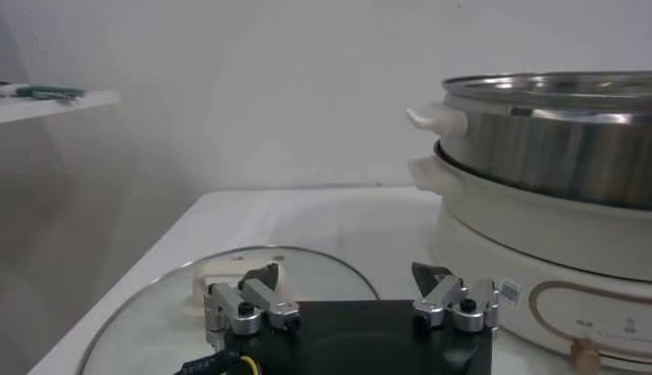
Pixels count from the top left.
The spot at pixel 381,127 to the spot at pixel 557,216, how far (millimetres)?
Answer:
429 mm
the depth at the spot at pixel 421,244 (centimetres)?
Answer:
47.3 cm
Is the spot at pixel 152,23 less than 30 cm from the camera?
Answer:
Nope
